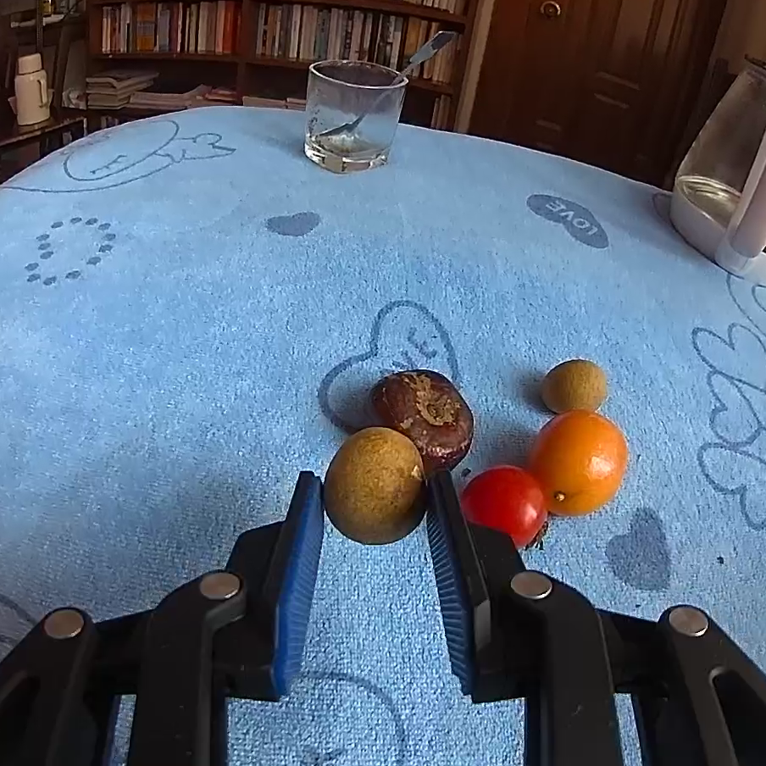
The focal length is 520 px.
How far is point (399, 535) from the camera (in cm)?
11.6
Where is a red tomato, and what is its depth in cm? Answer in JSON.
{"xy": [503, 504], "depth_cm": 15.4}
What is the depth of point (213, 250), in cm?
26.6
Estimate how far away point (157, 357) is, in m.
0.204
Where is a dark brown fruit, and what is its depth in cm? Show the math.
Pixel: (424, 418)
Endpoints: (387, 375), (466, 454)
Apparent size = sqrt((466 - 387)**2 + (454 - 375)**2) = 112 px
True size ~ 4.0 cm
Distance from the camera = focal length * true size / apparent size = 520 * 4.0 / 112 = 18.6 cm
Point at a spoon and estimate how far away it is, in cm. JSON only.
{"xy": [430, 50], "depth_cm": 31.3}
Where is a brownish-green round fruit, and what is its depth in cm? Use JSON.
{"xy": [376, 485], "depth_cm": 11.3}
